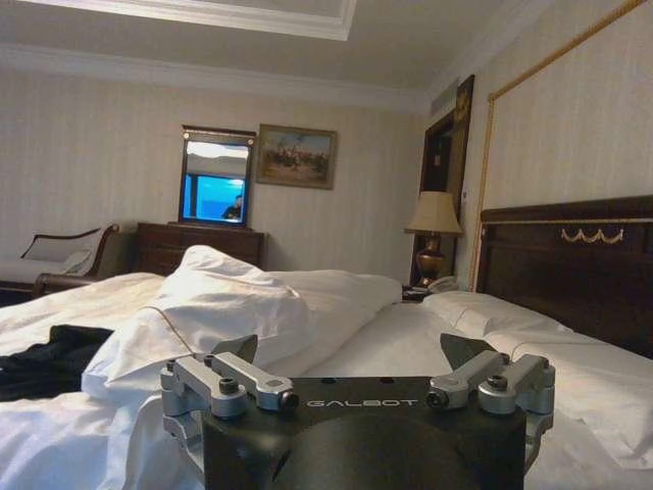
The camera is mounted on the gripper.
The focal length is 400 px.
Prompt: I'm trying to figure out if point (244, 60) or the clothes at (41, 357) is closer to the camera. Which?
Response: The clothes at (41, 357).

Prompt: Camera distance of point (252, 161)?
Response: ~417cm.

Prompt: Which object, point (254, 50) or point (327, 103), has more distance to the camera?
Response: Point (327, 103).

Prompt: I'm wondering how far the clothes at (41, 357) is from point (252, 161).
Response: ~349cm.

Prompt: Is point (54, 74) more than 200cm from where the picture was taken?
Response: Yes.

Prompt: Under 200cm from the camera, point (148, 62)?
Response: No.

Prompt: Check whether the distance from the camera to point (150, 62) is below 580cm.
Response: Yes.

